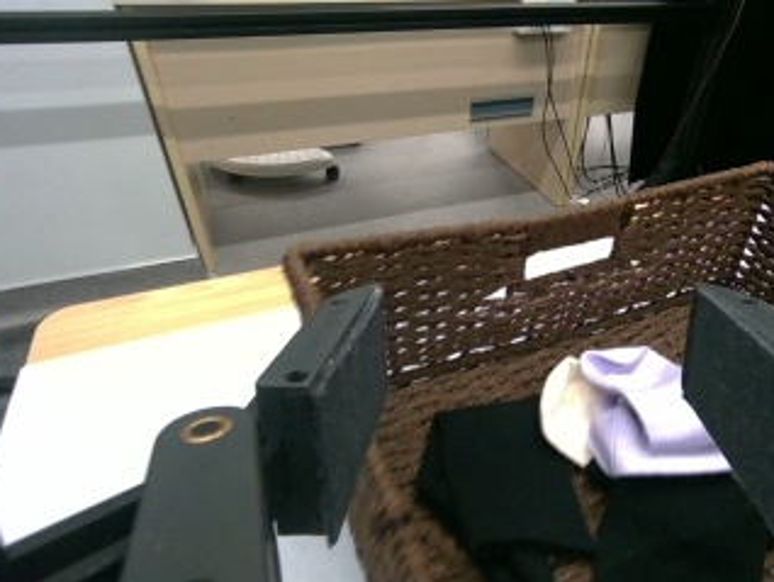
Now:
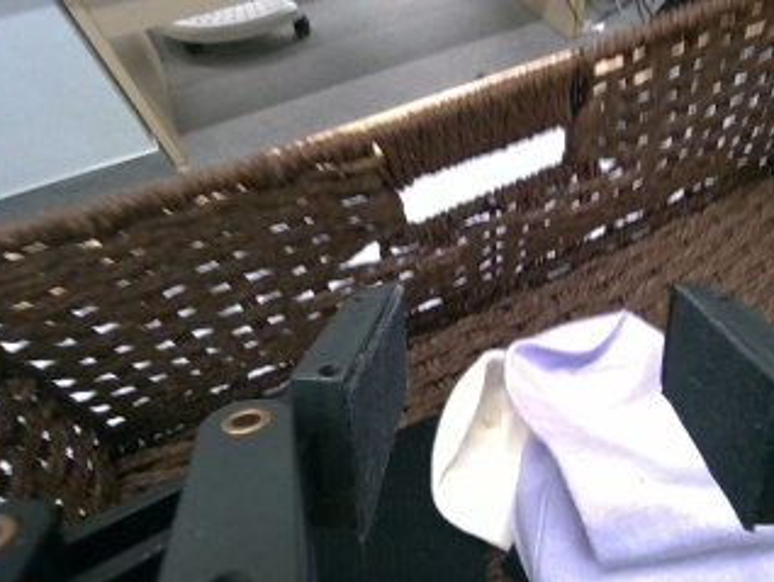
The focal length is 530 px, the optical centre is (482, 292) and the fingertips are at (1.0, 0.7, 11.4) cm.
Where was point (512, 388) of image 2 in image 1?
[588, 373]
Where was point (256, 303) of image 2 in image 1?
[436, 311]
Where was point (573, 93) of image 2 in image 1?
[622, 218]
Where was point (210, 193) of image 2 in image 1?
[443, 239]
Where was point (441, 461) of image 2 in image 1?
[547, 409]
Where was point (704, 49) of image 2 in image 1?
[690, 205]
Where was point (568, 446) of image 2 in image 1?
[632, 394]
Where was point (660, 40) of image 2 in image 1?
[668, 196]
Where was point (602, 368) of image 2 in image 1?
[637, 373]
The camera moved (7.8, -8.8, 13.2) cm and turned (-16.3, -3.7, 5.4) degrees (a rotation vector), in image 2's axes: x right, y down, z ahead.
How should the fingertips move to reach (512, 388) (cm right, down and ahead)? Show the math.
In image 1: (588, 373)
Lens distortion: small
Corrected for the turn = (588, 373) rotated by (16.3, 3.7, -5.4) degrees = (624, 209)
Parallax in y = 209 - 388 = -179 px
Pixels from centre = 209 - 292 = -83 px
Depth = (focal length · move down - pixels from centre · move ahead) / parallax = (530 · (-8.8) - (-83) · 13.2) / (-179) = (-4664 - (-1095.6)) / (-179) = -3568.4 / (-179) = 19.9 cm
Right of the camera = (x - centre x) · depth / focal length = (512 - 482) · 19.9 / 530 = 1.1 cm
Down from the camera = (y - centre y) · depth / focal length = (388 - 292) · 19.9 / 530 = 3.6 cm
From the fingertips = (right, down, depth) - fingertips = (1.1, 3.6, 19.9) - (1.0, 0.7, 11.4) = (0.1, 2.9, 8.5) cm
Between the fingers? no
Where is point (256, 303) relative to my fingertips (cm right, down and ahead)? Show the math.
In image 1: (436, 311)
Lens distortion: small
Corrected for the turn = (436, 311) rotated by (16.3, 3.7, -5.4) degrees = (464, 161)
Parallax in x = 464 - 256 = 208 px
Pixels from centre = 464 - 482 = -18 px
Depth = (focal length · move right - pixels from centre · move ahead) / parallax = (530 · 7.8 - (-18) · 13.2) / 208 = (4134 - (-237.6)) / 208 = 4371.6 / 208 = 21.0 cm
Right of the camera = (x - centre x) · depth / focal length = (256 - 482) · 21.0 / 530 = -9.0 cm
Down from the camera = (y - centre y) · depth / focal length = (303 - 292) · 21.0 / 530 = 0.4 cm
From the fingertips = (right, down, depth) - fingertips = (-9.0, 0.4, 21.0) - (1.0, 0.7, 11.4) = (-10.0, -0.3, 9.6) cm
Between the fingers? no
